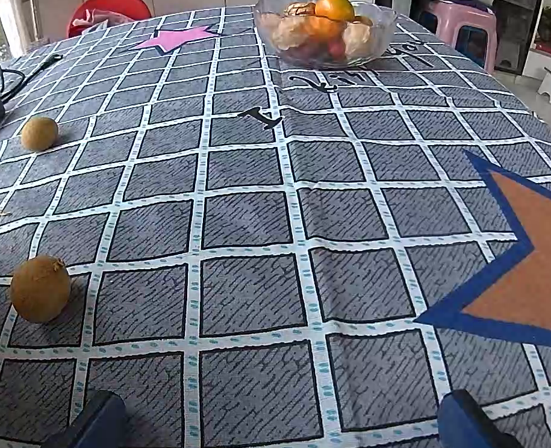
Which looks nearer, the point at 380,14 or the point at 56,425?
the point at 56,425

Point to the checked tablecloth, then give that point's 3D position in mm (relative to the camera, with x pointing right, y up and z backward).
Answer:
(254, 301), at (-8, -27, -130)

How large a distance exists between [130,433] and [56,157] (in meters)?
0.190

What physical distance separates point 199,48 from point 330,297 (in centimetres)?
31.2

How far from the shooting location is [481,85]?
267 millimetres

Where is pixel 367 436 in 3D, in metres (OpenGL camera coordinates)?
(0.028, -0.062, -0.095)

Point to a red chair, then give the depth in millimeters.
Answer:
(109, 3), 1010 millimeters

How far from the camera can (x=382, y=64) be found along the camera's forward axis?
0.990 ft

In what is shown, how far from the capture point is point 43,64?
1.256ft

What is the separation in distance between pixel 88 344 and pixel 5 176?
0.168 meters

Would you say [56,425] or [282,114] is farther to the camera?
[282,114]

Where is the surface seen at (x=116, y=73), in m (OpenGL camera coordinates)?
(-0.148, 0.148, -0.310)

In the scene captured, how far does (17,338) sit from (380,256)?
153mm

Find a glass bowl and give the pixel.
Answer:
[380,37]

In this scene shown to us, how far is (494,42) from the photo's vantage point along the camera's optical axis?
4.290 feet

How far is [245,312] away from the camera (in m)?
0.127

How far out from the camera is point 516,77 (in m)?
1.738

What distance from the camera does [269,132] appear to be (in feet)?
0.695

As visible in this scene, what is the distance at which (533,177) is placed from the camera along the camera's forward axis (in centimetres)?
18.2

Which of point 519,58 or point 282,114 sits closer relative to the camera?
point 282,114
